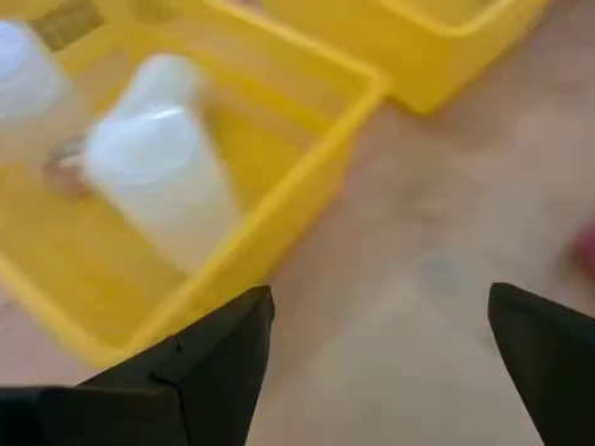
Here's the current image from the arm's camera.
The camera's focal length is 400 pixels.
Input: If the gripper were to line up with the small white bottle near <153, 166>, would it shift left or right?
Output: Left.
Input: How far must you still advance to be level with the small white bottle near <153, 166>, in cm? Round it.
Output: 2 centimetres.
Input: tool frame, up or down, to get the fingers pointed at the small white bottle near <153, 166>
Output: Up.
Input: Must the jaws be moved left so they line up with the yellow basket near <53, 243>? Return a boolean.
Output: True
